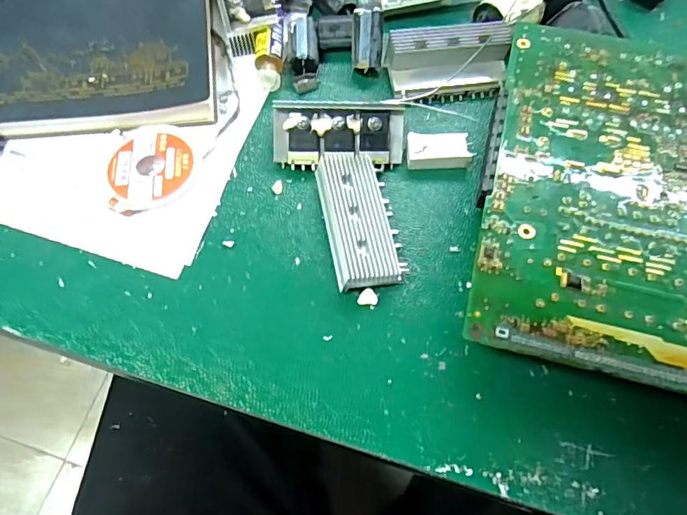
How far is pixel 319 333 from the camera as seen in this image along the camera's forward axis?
0.798 ft

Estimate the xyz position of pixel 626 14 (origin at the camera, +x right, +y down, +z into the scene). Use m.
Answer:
(0.194, -0.166, 0.351)

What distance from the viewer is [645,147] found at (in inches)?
9.87

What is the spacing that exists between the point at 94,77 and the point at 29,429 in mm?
875

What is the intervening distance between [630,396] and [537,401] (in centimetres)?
4.3

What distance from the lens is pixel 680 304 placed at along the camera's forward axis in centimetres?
21.2

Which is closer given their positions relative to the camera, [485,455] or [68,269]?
[485,455]

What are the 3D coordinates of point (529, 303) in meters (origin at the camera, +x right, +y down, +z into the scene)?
(0.078, 0.019, 0.214)

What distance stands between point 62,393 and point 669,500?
99.5cm

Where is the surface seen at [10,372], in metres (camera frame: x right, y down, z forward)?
(-0.608, 0.211, 0.939)

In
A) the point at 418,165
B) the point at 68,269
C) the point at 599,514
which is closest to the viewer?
the point at 599,514

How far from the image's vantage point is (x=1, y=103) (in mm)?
275

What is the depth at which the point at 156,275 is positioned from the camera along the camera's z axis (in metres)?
0.251

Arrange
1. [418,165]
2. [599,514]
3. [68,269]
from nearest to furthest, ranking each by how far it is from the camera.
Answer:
[599,514] < [68,269] < [418,165]

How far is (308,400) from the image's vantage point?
0.753 feet

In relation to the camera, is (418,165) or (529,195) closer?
(529,195)

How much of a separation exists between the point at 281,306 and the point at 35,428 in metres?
0.908

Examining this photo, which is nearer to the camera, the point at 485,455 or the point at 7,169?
the point at 485,455

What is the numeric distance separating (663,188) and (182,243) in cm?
23.3

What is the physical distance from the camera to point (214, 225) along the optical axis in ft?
0.866

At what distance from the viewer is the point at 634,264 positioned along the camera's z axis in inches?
8.72

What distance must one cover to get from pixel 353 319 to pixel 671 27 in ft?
0.983

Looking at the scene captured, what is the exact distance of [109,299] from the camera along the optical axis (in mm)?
245
